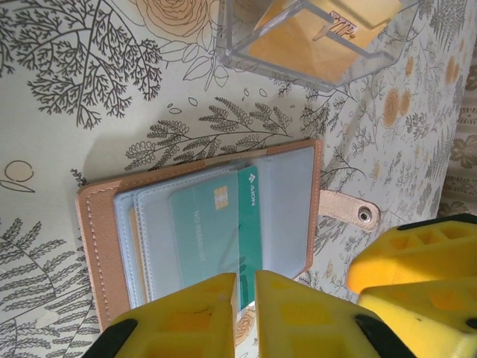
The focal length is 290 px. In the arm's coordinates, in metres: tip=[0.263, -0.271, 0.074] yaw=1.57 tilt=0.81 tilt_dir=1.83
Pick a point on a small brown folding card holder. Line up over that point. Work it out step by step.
Small brown folding card holder: pixel (96, 246)
Where the gripper would land: (167, 239)
Error right in the picture ≈ -0.027 m
Error up in the picture ≈ 0.004 m
Picture right, in the arm's axes = (cos(yaw), sin(yaw)) = (cos(1.57), sin(1.57)) = (0.001, 1.000)
Picture up, in the arm's axes = (-sin(yaw), cos(yaw)) = (-1.000, 0.001)
Move = error right * picture right + error up * picture up = -0.027 * (0.001, 1.000) + 0.004 * (-1.000, 0.001) = (-0.004, -0.027) m
Target = tip + move = (0.263, -0.271) + (-0.004, -0.027) = (0.259, -0.298) m
Distance to move = sqrt((-0.004)^2 + (-0.027)^2) = 0.027 m
Already lined up (within 0.02 m)? 0.027 >= 0.02, so no
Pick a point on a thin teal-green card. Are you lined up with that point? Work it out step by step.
Thin teal-green card: pixel (206, 231)
Where the gripper would land: (167, 239)
Error right in the picture ≈ 0.021 m
Error up in the picture ≈ -0.003 m
Picture right, in the arm's axes = (cos(yaw), sin(yaw)) = (cos(1.57), sin(1.57)) = (0.001, 1.000)
Picture up, in the arm's axes = (-sin(yaw), cos(yaw)) = (-1.000, 0.001)
Move = error right * picture right + error up * picture up = 0.021 * (0.001, 1.000) + (-0.003) * (-1.000, 0.001) = (0.003, 0.021) m
Target = tip + move = (0.263, -0.271) + (0.003, 0.021) = (0.266, -0.250) m
Distance to move = sqrt(0.003^2 + 0.021^2) = 0.021 m
Lined up (within 0.02 m)? 0.021 >= 0.02, so no
